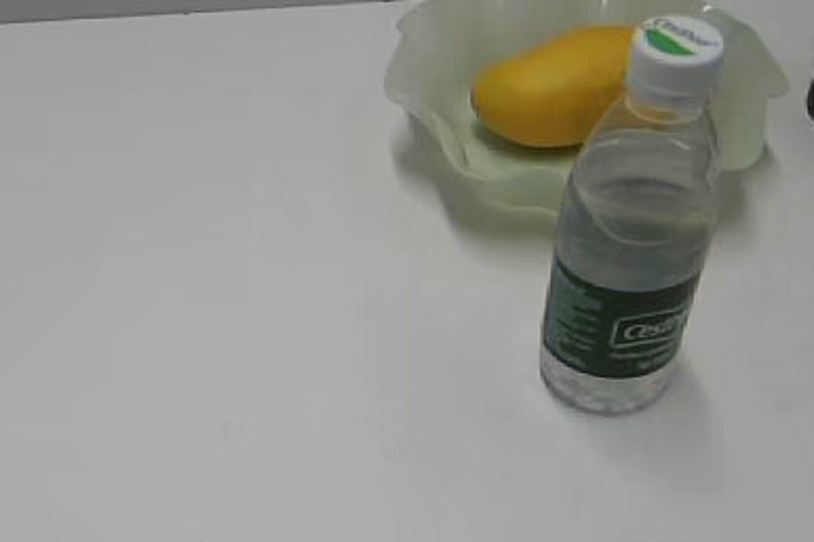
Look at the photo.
The span of the bottle at (x=635, y=214) from edge to edge is 54 mm.
